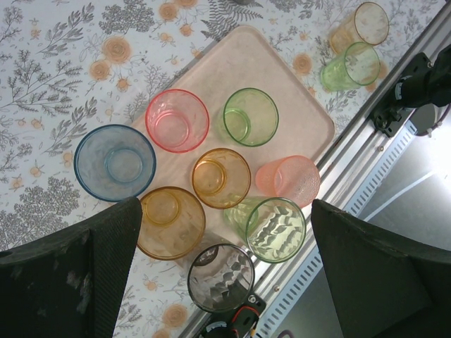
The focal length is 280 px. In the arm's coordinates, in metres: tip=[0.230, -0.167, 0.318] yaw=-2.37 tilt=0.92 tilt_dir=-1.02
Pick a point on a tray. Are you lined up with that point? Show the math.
Tray: at (243, 60)
Where the gripper would land if lowered straight down: (186, 189)
Error right in the picture ~ 0.115 m
Error up in the picture ~ 0.216 m
Picture right, in the arm's axes = (cos(yaw), sin(yaw)) = (cos(-2.37), sin(-2.37)) = (-0.717, -0.697)
Picture up, in the arm's axes = (-sin(yaw), cos(yaw)) = (0.697, -0.717)
Move = error right * picture right + error up * picture up = 0.115 * (-0.717, -0.697) + 0.216 * (0.697, -0.717) = (0.068, -0.235) m
Target = tip + move = (0.230, -0.167) + (0.068, -0.235) = (0.298, -0.402) m
Distance to move = sqrt(0.068**2 + (-0.235)**2) = 0.245 m
Lined up (within 0.02 m)? 0.245 >= 0.02, so no
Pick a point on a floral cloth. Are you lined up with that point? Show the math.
Floral cloth: at (85, 63)
Where the gripper would land if lowered straight down: (186, 189)
Error right in the picture ~ -0.137 m
Error up in the picture ~ 0.185 m
Picture right, in the arm's axes = (cos(yaw), sin(yaw)) = (cos(-2.37), sin(-2.37)) = (-0.717, -0.697)
Picture up, in the arm's axes = (-sin(yaw), cos(yaw)) = (0.697, -0.717)
Move = error right * picture right + error up * picture up = -0.137 * (-0.717, -0.697) + 0.185 * (0.697, -0.717) = (0.227, -0.037) m
Target = tip + move = (0.230, -0.167) + (0.227, -0.037) = (0.457, -0.204) m
Distance to move = sqrt(0.227**2 + (-0.037)**2) = 0.230 m
Lined up (within 0.02 m)? 0.230 >= 0.02, so no
